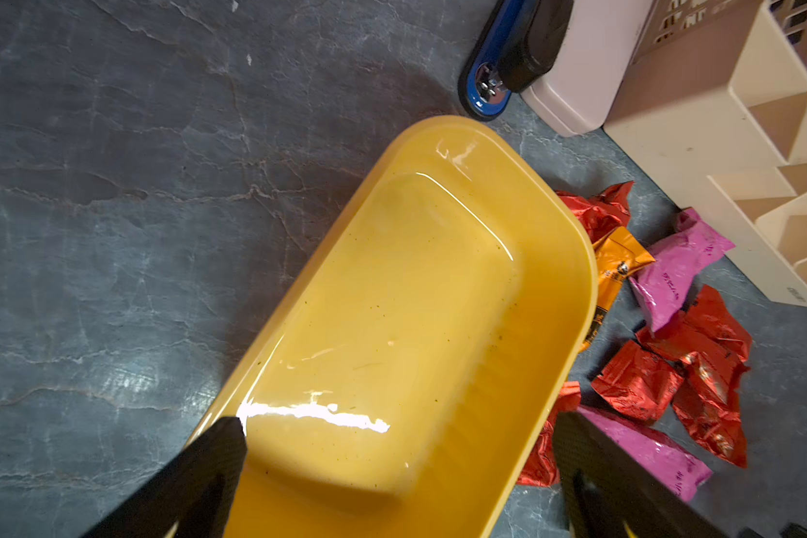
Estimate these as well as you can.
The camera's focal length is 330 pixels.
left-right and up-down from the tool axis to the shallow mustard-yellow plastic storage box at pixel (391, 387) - 0.6 cm to the left / 9.8 cm down
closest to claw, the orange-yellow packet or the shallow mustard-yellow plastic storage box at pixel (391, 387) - the shallow mustard-yellow plastic storage box
